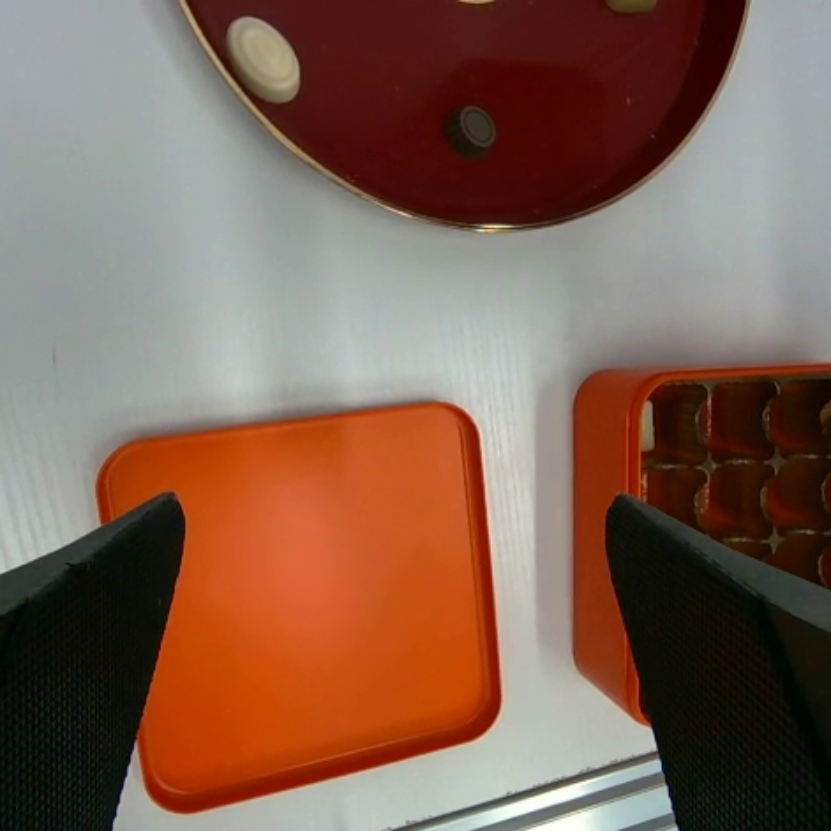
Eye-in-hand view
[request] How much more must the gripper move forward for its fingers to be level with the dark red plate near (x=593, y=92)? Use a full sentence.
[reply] In the pointing direction, the distance still to close between the jaws and the dark red plate near (x=593, y=92) is 284 mm.
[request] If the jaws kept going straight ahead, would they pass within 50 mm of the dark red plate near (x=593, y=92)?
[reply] no
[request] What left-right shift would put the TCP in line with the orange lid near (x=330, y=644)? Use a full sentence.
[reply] The left-right offset of the orange lid near (x=330, y=644) with respect to the end effector is 36 mm to the left.
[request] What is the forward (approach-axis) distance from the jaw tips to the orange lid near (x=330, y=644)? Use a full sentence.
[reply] To be level with the orange lid near (x=330, y=644), the gripper must still advance 60 mm.
